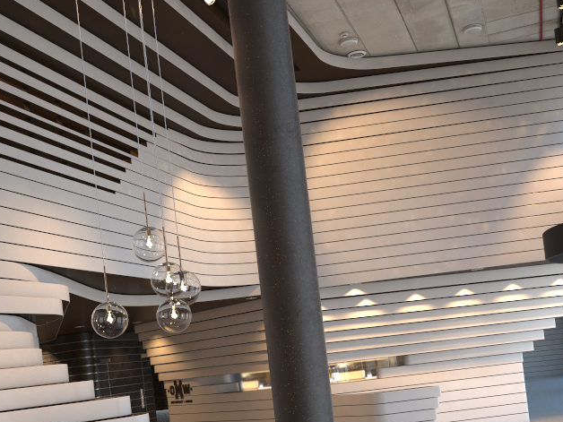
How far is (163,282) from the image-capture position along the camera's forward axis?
3601 mm

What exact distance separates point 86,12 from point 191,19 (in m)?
1.46

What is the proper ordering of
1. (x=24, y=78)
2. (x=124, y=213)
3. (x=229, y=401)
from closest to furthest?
(x=24, y=78)
(x=124, y=213)
(x=229, y=401)

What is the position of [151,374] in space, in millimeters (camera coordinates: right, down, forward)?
(-2806, 3505, 16753)

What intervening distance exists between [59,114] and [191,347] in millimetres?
7319

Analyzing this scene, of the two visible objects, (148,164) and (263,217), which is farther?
(148,164)

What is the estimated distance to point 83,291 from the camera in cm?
1022

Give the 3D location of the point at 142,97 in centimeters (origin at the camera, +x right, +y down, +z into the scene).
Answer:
(-188, -151, 1097)

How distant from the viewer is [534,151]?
12871 millimetres

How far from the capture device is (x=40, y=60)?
913cm

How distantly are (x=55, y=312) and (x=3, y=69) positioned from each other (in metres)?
2.55

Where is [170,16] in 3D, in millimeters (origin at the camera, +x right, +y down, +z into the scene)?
(-1308, -2259, 9751)

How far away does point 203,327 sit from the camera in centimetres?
1513

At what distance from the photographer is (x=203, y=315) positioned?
1504 centimetres

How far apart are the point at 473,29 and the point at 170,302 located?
375 inches

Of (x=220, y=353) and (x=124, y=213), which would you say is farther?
(x=220, y=353)

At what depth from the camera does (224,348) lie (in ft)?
48.6

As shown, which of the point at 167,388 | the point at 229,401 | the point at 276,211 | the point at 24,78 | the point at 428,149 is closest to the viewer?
the point at 276,211

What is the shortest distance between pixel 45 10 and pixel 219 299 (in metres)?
5.72

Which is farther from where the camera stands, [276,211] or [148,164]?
[148,164]

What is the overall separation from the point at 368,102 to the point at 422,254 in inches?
102

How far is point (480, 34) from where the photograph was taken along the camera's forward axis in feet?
41.1

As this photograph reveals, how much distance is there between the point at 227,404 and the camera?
14914 mm
